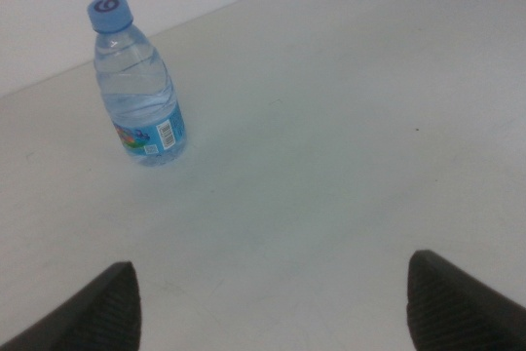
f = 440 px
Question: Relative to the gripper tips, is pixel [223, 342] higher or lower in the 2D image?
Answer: Lower.

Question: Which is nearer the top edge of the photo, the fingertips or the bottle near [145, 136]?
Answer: The bottle near [145, 136].

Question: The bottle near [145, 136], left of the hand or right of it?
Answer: Left.

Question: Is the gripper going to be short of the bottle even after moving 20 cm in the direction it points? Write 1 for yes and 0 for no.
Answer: 1

